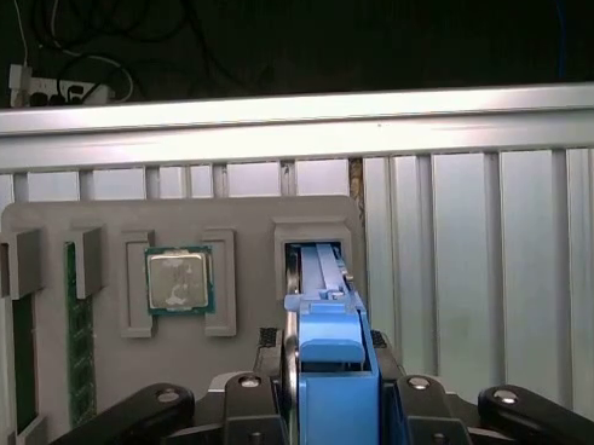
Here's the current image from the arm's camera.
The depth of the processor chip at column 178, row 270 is 26 cm.
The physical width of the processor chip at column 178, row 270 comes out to 4 cm.
